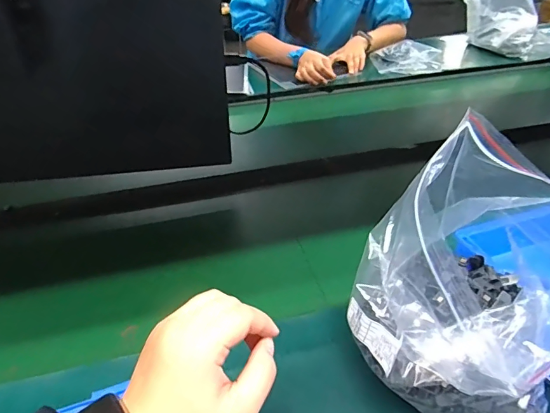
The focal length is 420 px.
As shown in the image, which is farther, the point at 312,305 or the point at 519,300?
the point at 312,305

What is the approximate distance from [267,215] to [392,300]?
1.160 ft

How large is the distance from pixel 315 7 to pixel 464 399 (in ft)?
4.007

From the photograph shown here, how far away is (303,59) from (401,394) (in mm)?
958

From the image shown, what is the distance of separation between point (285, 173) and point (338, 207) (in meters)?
0.141

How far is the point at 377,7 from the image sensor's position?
1.330 m

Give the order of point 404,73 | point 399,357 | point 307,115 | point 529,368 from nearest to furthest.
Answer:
point 529,368
point 399,357
point 307,115
point 404,73

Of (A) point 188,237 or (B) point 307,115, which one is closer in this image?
(A) point 188,237

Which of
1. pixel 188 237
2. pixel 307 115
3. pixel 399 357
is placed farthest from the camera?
pixel 307 115

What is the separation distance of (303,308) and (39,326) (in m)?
0.315

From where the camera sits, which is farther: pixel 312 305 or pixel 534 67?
pixel 534 67

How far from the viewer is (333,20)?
52.35 inches

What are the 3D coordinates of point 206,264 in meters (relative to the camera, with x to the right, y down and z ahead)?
(-0.096, 0.081, 0.584)

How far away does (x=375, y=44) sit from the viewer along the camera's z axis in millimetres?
1269

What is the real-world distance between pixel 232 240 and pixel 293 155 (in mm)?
351

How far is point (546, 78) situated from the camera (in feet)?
4.083

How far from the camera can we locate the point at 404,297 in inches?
14.34

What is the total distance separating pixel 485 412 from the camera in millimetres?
359

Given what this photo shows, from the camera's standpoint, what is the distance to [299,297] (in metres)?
0.529

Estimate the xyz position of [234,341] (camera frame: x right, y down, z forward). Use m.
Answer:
(-0.025, 0.082, 0.254)

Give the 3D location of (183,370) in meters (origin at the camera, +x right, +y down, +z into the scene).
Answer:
(-0.053, 0.096, 0.243)

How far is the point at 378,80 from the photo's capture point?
3.708 ft

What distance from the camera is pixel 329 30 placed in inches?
52.97
